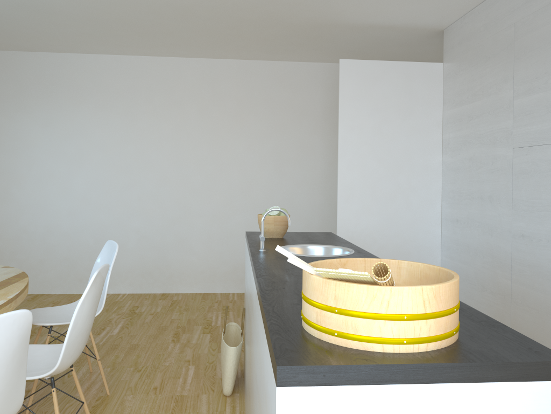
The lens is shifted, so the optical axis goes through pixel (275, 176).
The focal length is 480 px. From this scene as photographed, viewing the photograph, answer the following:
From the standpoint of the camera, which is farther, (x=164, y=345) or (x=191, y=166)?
(x=191, y=166)

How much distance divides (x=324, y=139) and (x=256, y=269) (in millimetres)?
3868

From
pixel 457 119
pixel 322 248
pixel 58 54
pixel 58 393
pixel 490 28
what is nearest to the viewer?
pixel 322 248

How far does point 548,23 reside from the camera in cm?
289

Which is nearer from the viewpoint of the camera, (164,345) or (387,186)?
(164,345)

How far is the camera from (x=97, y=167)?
539 centimetres

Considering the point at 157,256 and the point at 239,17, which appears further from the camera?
the point at 157,256

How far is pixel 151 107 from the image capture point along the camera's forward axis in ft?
17.9

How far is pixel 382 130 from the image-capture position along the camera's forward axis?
429 centimetres

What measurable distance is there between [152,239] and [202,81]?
6.22ft

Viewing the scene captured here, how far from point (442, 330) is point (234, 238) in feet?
15.0

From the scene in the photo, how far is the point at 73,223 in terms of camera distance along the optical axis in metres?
5.36

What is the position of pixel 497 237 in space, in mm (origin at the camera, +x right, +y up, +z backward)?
(1589, -437, -3410)

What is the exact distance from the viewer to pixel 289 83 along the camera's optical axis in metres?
5.58

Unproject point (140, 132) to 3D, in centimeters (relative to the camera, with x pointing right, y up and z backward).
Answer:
(-154, 51, -543)

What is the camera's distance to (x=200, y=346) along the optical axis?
12.2 feet

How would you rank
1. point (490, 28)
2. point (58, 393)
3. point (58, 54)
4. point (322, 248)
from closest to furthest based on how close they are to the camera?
1. point (322, 248)
2. point (58, 393)
3. point (490, 28)
4. point (58, 54)

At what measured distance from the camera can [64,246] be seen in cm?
535

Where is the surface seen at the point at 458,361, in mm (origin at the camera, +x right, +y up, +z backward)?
(364, -367, -949)

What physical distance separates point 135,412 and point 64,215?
324 centimetres

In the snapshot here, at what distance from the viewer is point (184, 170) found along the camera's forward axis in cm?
547

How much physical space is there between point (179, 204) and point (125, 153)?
84cm

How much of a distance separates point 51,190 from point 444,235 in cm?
418
